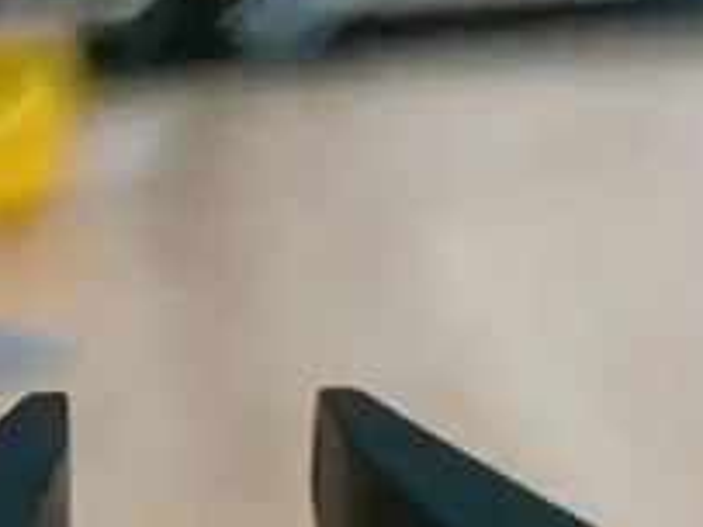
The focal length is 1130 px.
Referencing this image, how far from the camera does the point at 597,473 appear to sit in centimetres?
39.4

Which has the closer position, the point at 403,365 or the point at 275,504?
the point at 275,504

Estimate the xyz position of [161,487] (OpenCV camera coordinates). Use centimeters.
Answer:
(-6.5, 7.6, 37.6)

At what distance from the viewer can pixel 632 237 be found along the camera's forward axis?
1.716ft

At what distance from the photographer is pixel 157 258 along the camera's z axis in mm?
498

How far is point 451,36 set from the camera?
72.2 centimetres

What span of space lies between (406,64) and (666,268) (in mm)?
240

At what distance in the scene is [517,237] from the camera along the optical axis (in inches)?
20.52

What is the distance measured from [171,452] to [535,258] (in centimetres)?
19.2

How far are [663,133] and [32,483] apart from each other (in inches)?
22.15

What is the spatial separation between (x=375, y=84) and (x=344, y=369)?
26.9 cm

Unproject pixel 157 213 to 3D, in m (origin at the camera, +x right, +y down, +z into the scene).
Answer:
(-0.094, -0.024, 0.534)

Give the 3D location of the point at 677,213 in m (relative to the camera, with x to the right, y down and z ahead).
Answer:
(0.139, -0.023, 0.541)

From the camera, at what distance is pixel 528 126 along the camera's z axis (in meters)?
0.617

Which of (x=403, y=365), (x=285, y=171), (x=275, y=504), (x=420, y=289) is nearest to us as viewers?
(x=275, y=504)

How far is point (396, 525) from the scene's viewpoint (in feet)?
0.279

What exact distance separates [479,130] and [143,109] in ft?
0.608

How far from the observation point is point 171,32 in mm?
703

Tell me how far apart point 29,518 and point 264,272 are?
1.373 feet

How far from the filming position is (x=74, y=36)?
0.679 m

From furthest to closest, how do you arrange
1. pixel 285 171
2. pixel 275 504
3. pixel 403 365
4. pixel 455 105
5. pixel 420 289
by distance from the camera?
pixel 455 105 → pixel 285 171 → pixel 420 289 → pixel 403 365 → pixel 275 504

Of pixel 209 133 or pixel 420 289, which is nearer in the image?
pixel 420 289

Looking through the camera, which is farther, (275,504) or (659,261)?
(659,261)
